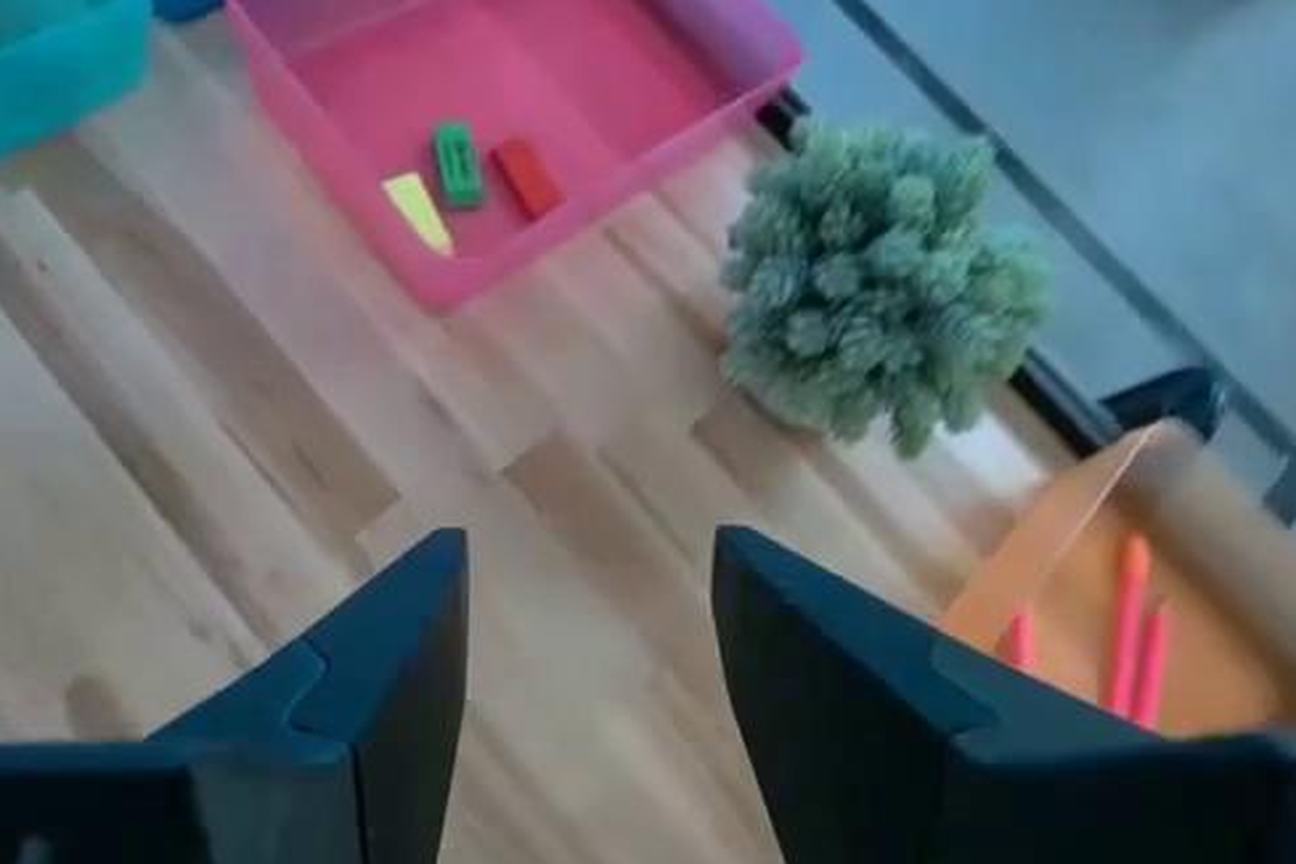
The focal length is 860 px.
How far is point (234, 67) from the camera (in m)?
0.457
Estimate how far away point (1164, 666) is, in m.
0.463
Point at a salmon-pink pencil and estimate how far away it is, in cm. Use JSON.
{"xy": [1135, 557], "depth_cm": 47.7}
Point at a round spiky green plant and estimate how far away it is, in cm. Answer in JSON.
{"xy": [889, 311], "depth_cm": 36.0}
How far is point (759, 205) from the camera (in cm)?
38.2
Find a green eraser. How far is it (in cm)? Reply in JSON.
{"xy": [454, 139], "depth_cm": 46.3}
